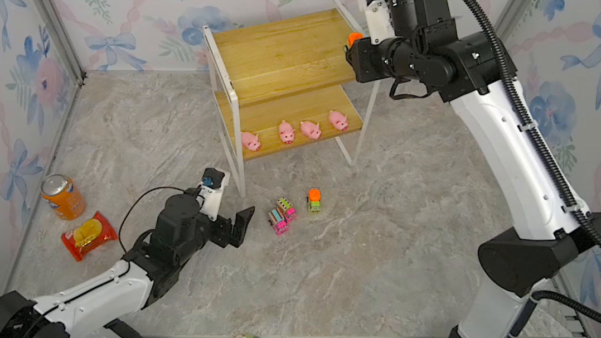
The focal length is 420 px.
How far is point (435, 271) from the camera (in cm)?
87.1
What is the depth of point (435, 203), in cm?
97.0
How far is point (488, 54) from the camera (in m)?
0.476
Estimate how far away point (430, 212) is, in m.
0.956
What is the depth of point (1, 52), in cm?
90.4
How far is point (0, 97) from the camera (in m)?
0.887
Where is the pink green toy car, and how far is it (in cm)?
(285, 207), 92.6 cm
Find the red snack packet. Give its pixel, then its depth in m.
(95, 231), 0.902 m
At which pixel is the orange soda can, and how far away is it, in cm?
(60, 191), 86.2 cm
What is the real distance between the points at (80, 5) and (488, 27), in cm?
96.0
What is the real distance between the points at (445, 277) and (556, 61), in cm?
54.2
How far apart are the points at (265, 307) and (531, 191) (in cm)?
55.5
